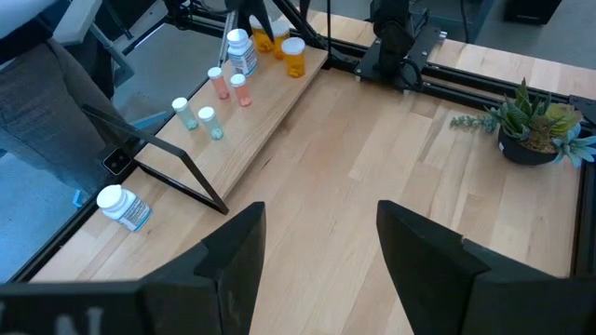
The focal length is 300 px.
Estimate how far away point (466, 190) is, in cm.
48.8
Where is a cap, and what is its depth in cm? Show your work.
Pixel: (292, 46)
Opposite edges: (281, 46), (304, 46)
Apparent span = 304 - 281 = 23 px
Actual span ≈ 4.5 cm
Depth = focal length * actual span / apparent span = 300 * 4.5 / 23 = 58.7 cm
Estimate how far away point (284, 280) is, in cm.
44.2
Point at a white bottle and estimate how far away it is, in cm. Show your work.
Pixel: (127, 209)
Opposite edges: (99, 192), (147, 220)
Apparent span = sqrt((147 - 99)^2 + (220 - 192)^2) = 56 px
Actual span ≈ 8.9 cm
Depth = focal length * actual span / apparent span = 300 * 8.9 / 56 = 47.7 cm
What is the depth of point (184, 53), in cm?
213.7
